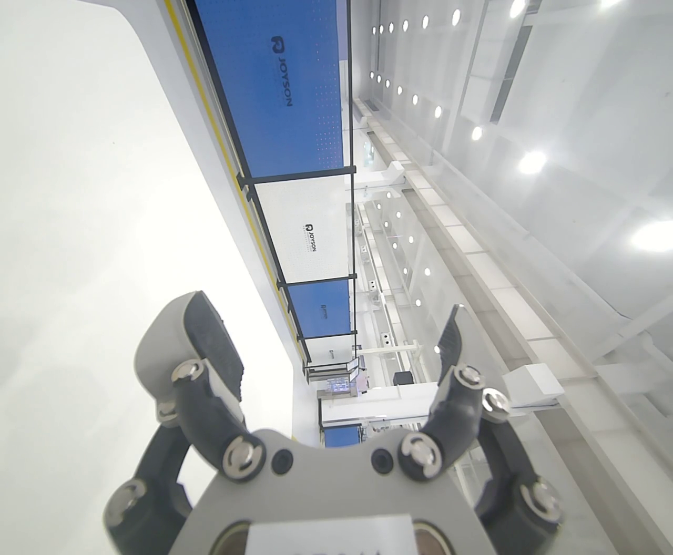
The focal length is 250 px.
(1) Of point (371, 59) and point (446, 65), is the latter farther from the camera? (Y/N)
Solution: N
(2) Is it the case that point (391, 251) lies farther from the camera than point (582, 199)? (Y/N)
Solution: Y
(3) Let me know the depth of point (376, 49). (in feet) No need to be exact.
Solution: 21
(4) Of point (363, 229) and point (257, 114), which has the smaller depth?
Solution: point (257, 114)
